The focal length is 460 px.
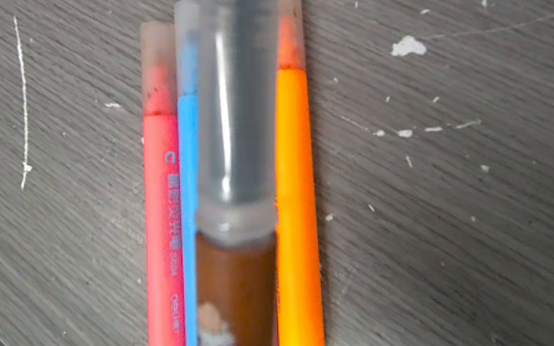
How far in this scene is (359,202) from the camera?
0.170 metres

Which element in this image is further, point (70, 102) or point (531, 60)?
point (70, 102)

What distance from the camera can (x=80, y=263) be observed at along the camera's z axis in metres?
0.201

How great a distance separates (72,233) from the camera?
202 millimetres

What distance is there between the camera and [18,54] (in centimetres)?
20.9

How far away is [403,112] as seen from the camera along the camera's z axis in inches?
6.47

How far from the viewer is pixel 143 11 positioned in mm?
190

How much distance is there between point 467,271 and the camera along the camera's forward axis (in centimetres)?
16.1

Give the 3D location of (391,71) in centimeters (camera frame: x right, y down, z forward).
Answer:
(4.0, -3.4, 16.5)

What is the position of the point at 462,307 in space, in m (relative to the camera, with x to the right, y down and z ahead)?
(0.059, 0.040, 0.162)

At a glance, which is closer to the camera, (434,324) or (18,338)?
(434,324)

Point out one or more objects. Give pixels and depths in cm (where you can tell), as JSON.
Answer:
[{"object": "markers", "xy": [297, 200], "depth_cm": 16.2}, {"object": "uncapped brown pen", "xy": [235, 285]}]

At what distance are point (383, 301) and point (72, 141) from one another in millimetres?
143

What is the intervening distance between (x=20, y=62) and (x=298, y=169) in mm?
147

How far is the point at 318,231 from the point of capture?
0.570ft

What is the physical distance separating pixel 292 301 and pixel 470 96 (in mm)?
89

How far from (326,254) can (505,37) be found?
0.302 feet

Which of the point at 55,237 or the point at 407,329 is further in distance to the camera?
the point at 55,237
